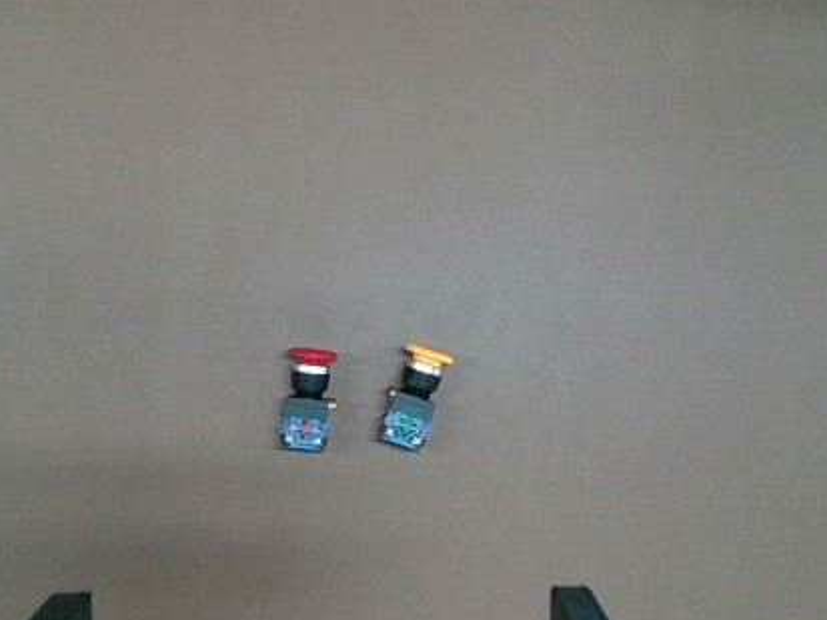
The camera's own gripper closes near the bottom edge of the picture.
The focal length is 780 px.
To grasp the red-capped button, the jaws have to slide left.
Looking down the gripper's axis, the fingertips are behind the red-capped button by 431mm.
